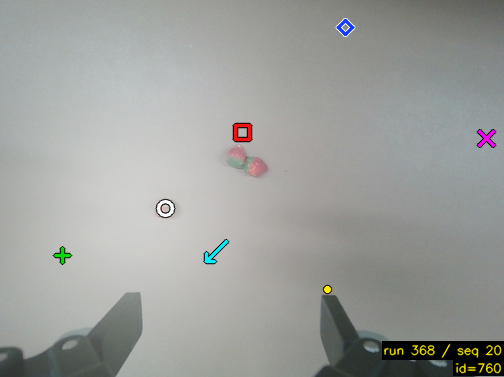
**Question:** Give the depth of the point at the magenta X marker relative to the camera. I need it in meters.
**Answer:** 0.495

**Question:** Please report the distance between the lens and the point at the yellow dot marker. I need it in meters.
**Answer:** 0.545

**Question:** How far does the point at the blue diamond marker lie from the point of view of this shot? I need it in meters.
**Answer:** 0.462

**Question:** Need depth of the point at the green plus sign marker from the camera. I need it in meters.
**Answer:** 0.533

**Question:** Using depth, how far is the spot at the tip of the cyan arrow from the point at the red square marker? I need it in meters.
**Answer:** 0.232

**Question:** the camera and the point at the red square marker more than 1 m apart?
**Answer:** no

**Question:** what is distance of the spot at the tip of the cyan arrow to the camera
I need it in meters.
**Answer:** 0.536

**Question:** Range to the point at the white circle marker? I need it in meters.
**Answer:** 0.494

